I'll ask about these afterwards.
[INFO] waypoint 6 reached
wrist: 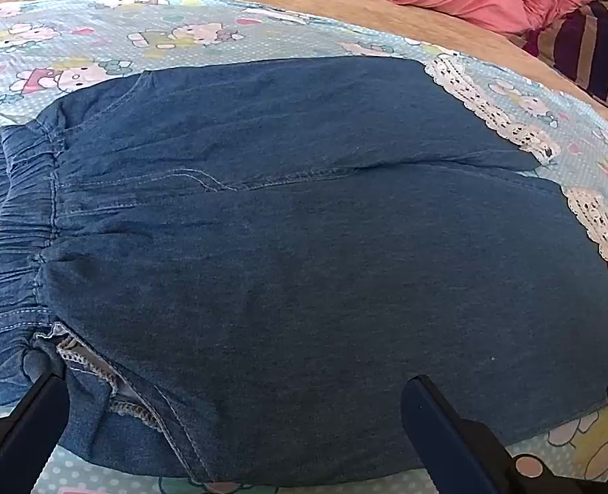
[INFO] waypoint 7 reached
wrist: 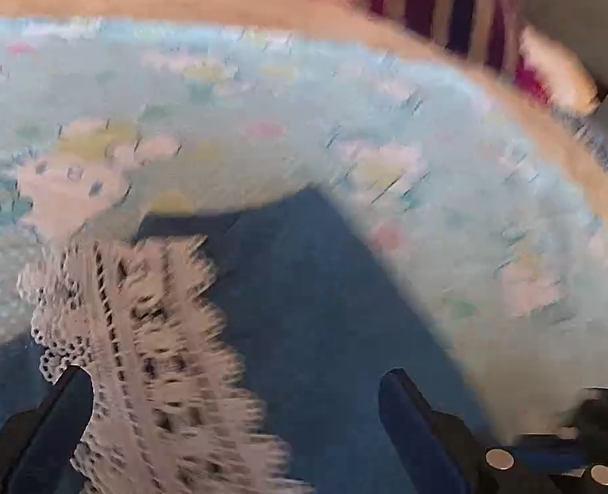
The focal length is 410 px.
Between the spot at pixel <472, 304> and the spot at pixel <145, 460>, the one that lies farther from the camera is the spot at pixel <472, 304>.
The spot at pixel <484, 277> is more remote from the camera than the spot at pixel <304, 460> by fourteen centimetres.
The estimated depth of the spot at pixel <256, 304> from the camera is eighteen centimetres.
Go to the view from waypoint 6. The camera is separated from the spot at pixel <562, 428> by nineteen centimetres.
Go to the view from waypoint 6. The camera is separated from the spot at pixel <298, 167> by twenty-seven centimetres.
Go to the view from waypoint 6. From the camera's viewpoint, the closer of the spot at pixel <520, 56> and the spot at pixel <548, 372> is the spot at pixel <548, 372>.
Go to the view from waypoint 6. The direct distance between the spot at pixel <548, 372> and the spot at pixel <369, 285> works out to thirteen centimetres.
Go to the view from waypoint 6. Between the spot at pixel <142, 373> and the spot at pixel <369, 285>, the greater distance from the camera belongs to the spot at pixel <369, 285>.
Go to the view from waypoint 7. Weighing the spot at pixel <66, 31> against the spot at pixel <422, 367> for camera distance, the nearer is the spot at pixel <422, 367>.
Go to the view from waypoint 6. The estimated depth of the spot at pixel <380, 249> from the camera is twenty-four centimetres.
